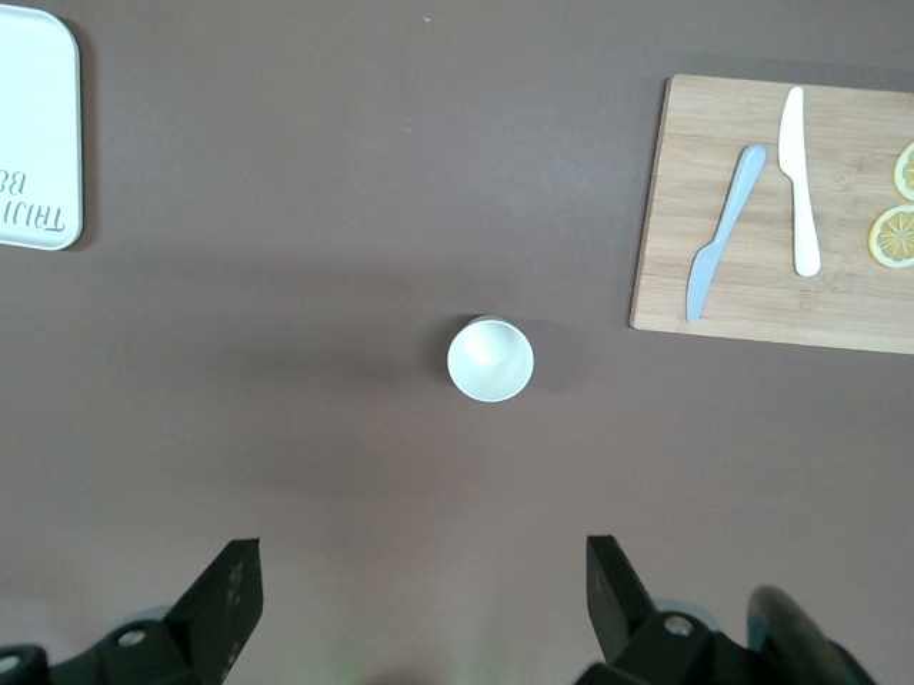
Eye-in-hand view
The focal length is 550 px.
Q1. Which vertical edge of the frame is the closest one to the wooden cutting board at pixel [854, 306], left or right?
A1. right

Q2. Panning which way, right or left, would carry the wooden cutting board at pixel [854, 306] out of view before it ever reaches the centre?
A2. left

